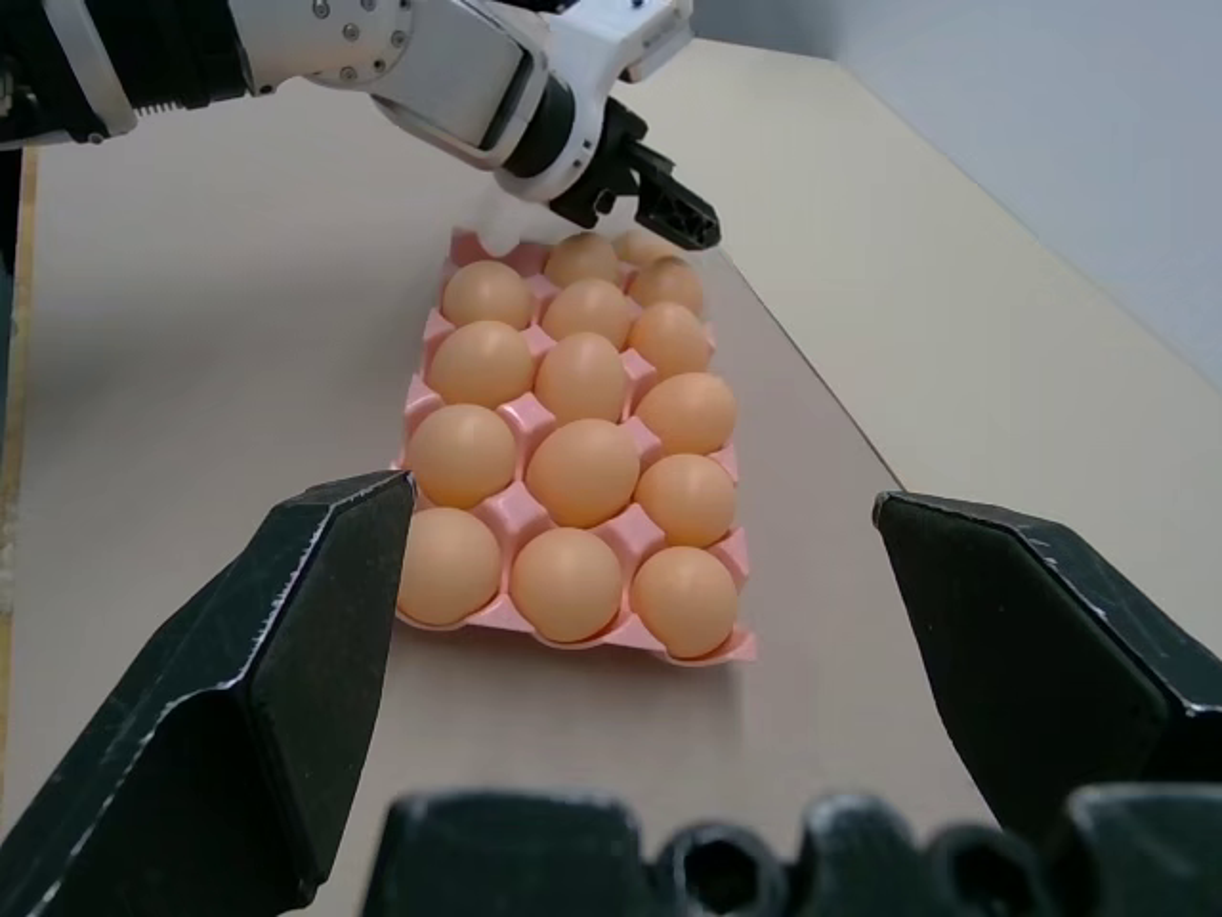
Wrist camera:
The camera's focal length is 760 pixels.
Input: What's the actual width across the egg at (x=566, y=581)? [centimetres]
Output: Close to 3.7 cm.
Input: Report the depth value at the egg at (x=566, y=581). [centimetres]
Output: 24.9 cm from the camera.
